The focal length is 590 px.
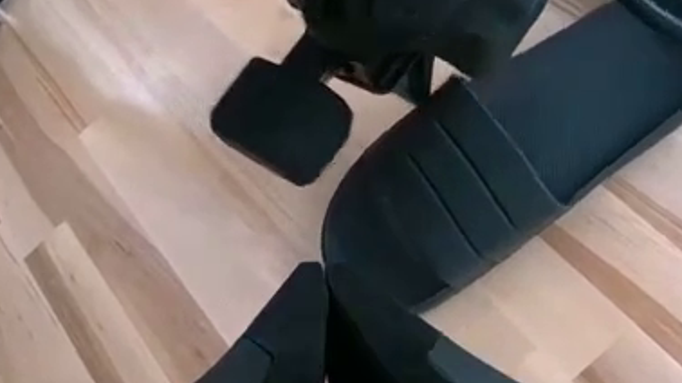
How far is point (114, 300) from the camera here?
38.4cm

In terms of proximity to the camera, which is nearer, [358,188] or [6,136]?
[358,188]

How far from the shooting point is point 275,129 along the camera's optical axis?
25.9cm

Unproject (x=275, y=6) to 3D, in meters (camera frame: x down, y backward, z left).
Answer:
(-0.134, -0.423, 0.049)

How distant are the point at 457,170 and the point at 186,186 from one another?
0.19 m

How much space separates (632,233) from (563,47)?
10.6 centimetres

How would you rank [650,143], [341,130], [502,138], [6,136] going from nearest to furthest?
[341,130]
[502,138]
[650,143]
[6,136]

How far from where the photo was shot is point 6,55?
1.540 ft

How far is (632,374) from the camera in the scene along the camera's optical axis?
313mm

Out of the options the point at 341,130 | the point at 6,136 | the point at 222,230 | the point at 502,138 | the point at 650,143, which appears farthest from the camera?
the point at 6,136

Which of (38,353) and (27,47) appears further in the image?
(27,47)

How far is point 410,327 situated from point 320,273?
0.081 ft

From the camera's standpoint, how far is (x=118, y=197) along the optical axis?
0.41 meters

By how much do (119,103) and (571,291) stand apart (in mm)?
329

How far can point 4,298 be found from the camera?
0.40 metres

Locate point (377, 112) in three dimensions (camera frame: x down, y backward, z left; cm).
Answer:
(-5.0, -38.0, -2.2)

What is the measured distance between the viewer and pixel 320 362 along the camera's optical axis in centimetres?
6.8

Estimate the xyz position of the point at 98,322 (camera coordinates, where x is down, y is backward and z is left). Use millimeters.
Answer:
(89, -382, 165)

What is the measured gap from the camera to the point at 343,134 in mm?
262

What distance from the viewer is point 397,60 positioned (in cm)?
26.4

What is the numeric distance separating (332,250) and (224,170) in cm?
10.5

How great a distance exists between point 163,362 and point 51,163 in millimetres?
181

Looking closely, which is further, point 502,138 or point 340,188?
point 340,188
